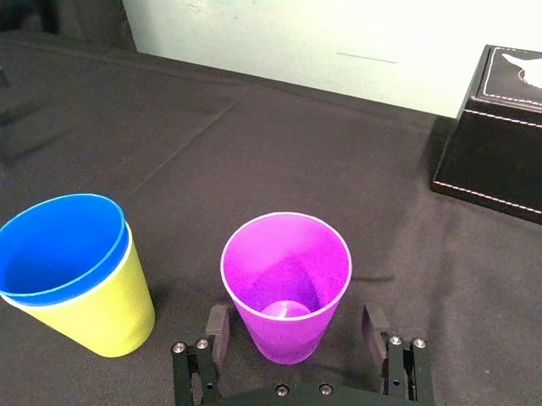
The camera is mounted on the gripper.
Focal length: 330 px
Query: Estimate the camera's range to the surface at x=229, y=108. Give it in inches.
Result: about 17.2 inches
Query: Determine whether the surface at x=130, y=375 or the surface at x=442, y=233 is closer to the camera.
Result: the surface at x=130, y=375
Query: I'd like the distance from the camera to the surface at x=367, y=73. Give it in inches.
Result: about 26.9 inches
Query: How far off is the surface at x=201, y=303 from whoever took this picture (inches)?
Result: about 9.4 inches
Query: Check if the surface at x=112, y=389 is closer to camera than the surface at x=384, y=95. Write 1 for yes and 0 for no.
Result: 1
